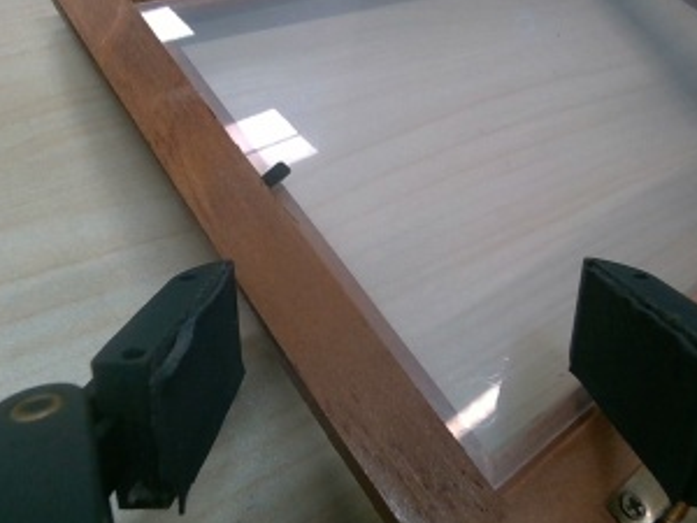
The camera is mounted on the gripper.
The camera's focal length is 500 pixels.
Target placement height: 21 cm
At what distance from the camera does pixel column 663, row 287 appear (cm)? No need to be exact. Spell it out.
eight centimetres
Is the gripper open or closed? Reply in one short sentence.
The gripper is open.
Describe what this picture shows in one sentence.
A wooden frame with a clear, reflective panel lies on a pale wood-grain surface, with two black gripper fingers in the foreground.
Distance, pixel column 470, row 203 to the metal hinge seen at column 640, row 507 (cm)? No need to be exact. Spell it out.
eleven centimetres
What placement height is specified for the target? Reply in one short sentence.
The specified placement height is 21 cm.
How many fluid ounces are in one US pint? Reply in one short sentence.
One US pint contains 16 US fluid ounces.
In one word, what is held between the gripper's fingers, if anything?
Nothing
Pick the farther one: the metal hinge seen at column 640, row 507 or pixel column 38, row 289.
pixel column 38, row 289
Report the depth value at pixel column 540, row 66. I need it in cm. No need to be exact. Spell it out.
twenty-two centimetres
